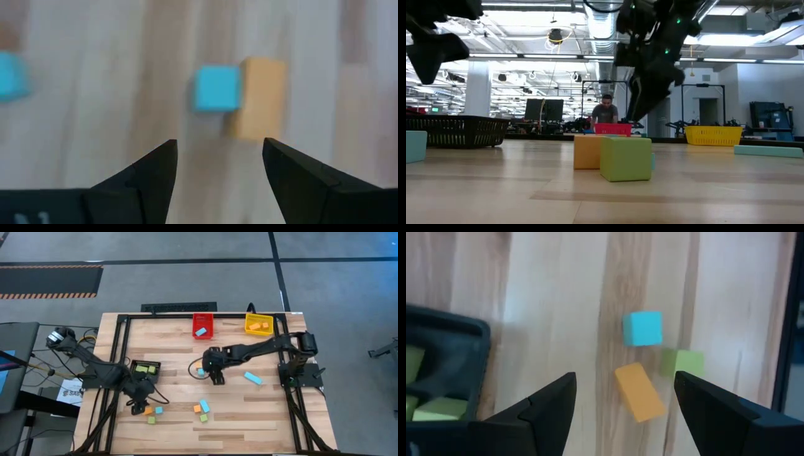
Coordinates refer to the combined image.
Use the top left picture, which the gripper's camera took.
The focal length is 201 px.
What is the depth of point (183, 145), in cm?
16.2
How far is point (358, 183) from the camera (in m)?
0.06
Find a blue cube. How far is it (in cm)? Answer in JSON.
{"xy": [216, 89], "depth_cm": 13.8}
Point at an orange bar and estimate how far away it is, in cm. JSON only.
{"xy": [258, 98], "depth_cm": 14.2}
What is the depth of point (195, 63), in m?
0.17
